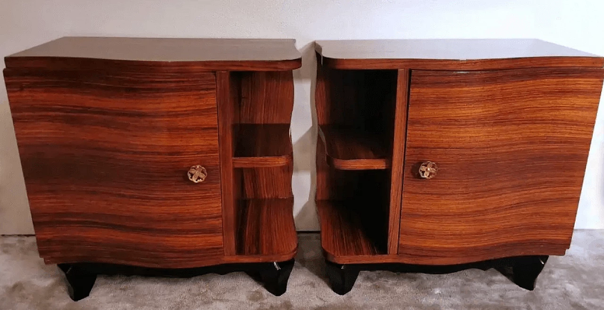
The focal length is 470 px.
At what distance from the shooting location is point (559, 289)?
42.8 inches

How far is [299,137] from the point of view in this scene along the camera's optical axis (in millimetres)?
1268

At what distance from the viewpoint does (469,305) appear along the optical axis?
1023 millimetres

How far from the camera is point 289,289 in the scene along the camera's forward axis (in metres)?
1.08

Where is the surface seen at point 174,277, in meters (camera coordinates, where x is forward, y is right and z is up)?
(1.03, -0.28, -0.27)

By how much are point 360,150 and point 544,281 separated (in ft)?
1.81

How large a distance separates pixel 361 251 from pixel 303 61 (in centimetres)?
49

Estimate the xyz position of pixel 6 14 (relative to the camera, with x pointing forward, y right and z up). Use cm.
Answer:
(116, -73, 34)

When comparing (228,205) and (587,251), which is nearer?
(228,205)

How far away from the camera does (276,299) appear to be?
1.05 m

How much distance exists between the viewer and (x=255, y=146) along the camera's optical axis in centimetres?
103

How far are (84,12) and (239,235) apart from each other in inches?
26.2

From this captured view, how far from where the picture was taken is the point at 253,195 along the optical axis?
1.29 meters

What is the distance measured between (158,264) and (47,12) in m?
0.68

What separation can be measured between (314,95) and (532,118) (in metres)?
0.52

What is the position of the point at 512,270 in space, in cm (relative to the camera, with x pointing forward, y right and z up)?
(115, 51, -28)

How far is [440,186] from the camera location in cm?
95

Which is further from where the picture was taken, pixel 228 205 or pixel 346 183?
pixel 346 183

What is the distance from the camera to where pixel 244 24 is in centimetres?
117

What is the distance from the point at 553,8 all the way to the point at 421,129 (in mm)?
583

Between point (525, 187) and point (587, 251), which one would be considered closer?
point (525, 187)
